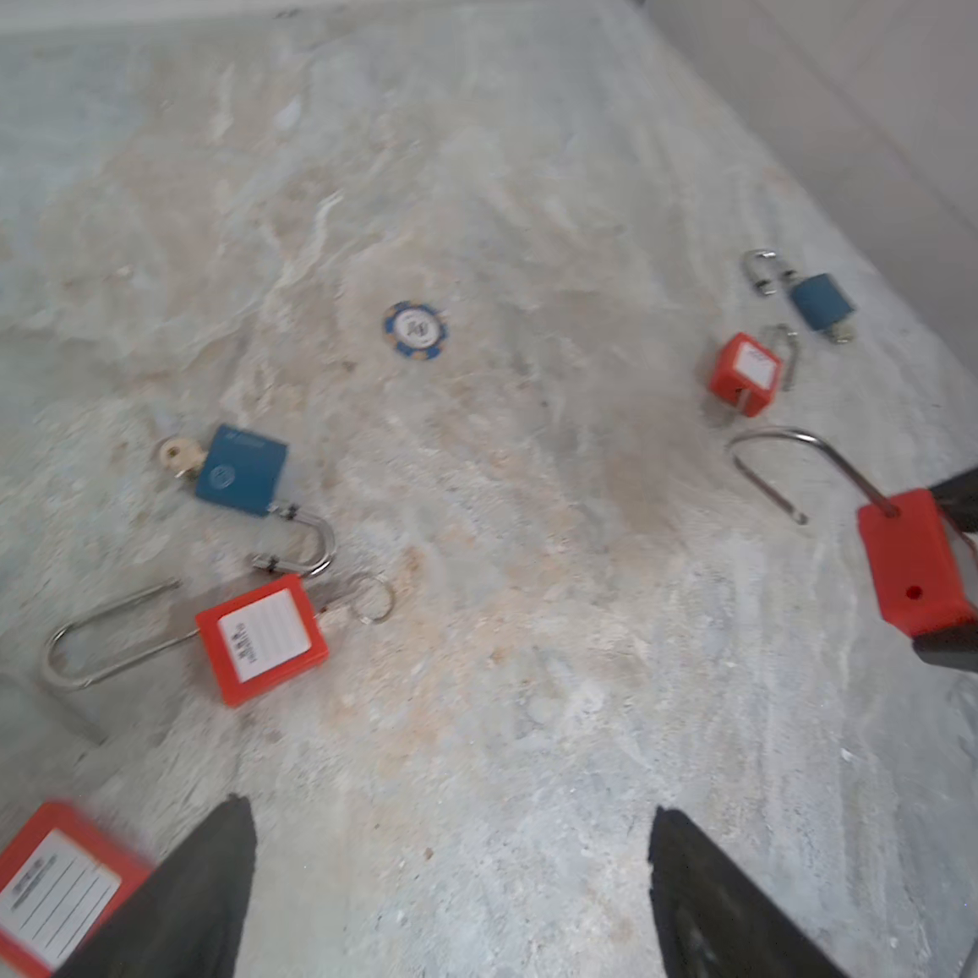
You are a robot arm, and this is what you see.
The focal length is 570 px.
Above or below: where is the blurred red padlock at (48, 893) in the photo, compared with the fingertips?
The blurred red padlock at (48, 893) appears below the fingertips in the photo.
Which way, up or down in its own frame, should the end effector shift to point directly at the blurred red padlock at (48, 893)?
For pointing at the blurred red padlock at (48, 893), the required vertical shift in the gripper's frame is down.
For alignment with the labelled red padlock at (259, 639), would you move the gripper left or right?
Left, that's it.
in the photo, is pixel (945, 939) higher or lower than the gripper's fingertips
Pixel (945, 939) is lower in the photo.
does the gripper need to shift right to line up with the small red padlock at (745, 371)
Yes
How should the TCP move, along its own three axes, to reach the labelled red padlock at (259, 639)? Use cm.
It's 7.8 cm left, 6.8 cm down and 12.9 cm forward in the gripper's frame.
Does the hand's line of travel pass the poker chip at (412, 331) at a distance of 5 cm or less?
Yes
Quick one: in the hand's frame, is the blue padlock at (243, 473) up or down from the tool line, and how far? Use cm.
The TCP, moving up or down in the end effector's frame to center on the blue padlock at (243, 473), needs to go 2.3 cm down.
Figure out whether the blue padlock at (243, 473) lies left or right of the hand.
Left, that's it.
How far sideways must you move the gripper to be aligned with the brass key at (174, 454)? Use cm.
My estimate is 13.1 cm left.
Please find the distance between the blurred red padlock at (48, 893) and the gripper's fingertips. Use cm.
It's 18.0 cm.
